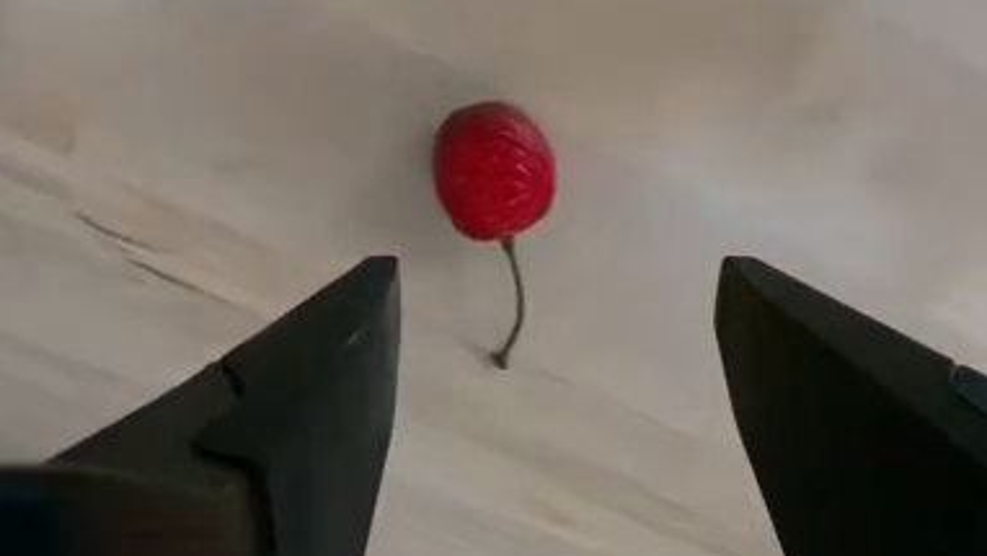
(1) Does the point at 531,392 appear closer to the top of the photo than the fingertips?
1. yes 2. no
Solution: 2
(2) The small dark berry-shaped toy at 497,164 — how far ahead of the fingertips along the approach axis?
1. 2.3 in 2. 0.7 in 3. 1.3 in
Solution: 3
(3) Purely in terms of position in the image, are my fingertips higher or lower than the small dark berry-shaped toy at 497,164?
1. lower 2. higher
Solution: 1
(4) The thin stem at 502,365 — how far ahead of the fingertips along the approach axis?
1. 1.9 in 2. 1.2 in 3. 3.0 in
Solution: 1
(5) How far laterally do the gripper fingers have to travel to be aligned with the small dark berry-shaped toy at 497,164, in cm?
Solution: left: 1.1 cm
